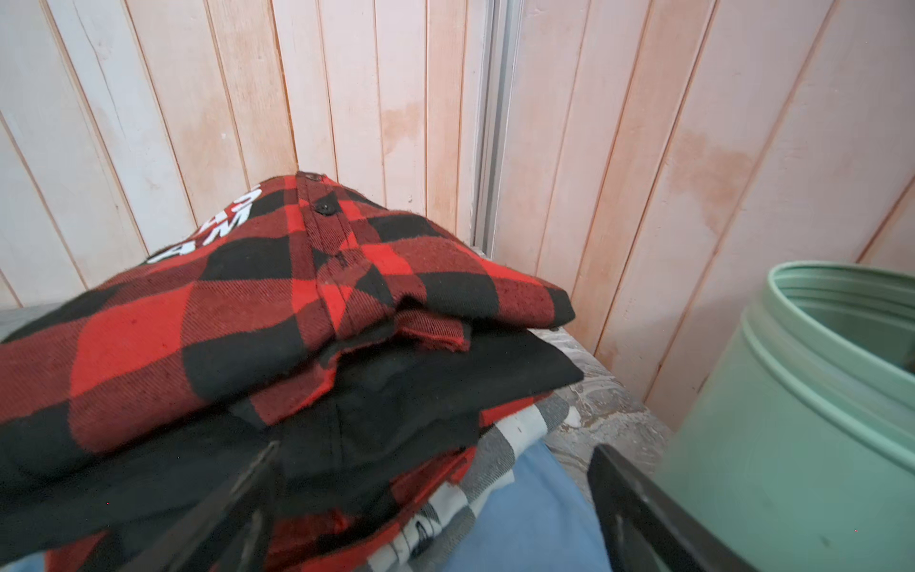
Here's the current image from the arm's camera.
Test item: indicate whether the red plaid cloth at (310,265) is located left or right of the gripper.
Left
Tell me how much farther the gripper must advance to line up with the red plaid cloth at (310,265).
0.082 meters
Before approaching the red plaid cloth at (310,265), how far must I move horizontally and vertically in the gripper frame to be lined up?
Left: 0.065 meters; up: 0.024 meters
